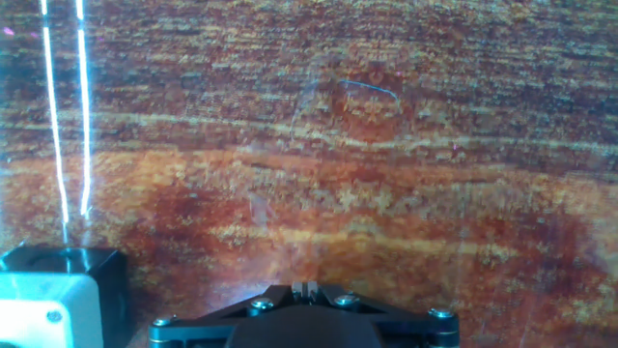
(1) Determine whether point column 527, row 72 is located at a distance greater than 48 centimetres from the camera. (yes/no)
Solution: no
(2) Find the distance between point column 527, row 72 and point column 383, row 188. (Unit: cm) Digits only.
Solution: 10.2
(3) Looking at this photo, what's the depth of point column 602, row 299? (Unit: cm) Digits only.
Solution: 27.1
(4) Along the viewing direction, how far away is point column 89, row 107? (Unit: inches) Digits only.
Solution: 10.1
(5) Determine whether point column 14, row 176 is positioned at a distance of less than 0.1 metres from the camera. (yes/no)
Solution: no
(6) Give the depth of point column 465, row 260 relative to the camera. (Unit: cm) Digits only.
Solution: 26.9
